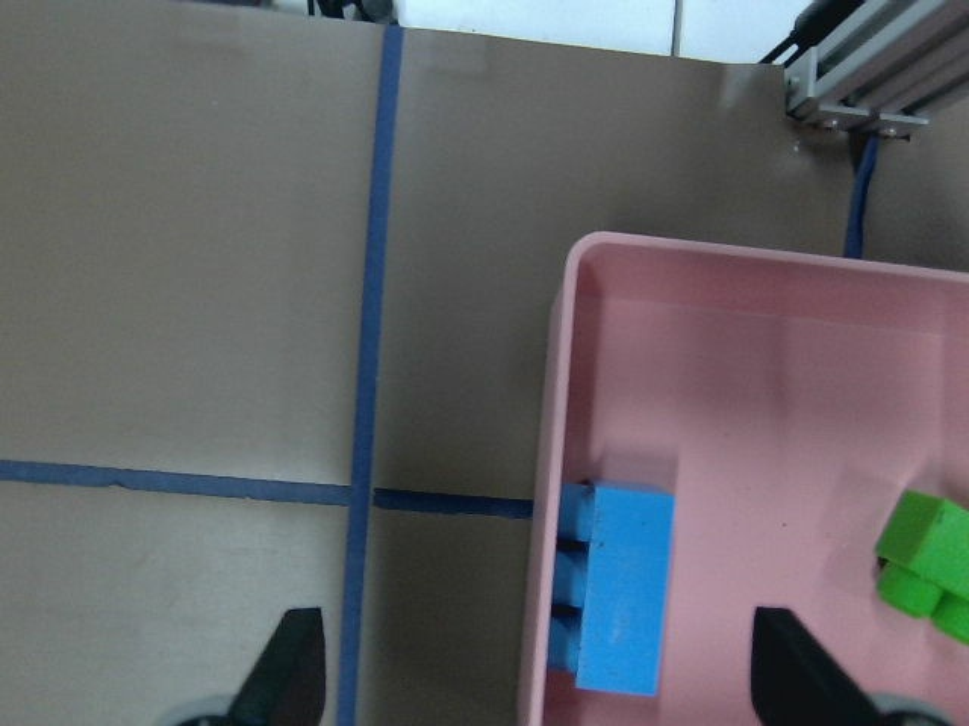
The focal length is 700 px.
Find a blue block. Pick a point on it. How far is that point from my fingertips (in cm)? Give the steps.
Where the fingertips would meet: at (542, 617), depth ≈ 16.0 cm
Blue block: at (616, 634), depth ≈ 32.7 cm
Ahead = object depth − fingertip depth = 32.7 − 16.0 = 16.7 cm
Right of the fingertips ≈ 4.7 cm
Down from the fingertips ≈ 6.8 cm
Distance = √(ahead² + right² + down²) = √(16.7² + 4.7² + 6.8²) = 18.6 cm
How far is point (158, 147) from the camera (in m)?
0.352
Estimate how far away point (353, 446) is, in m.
0.357
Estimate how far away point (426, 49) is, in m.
0.358
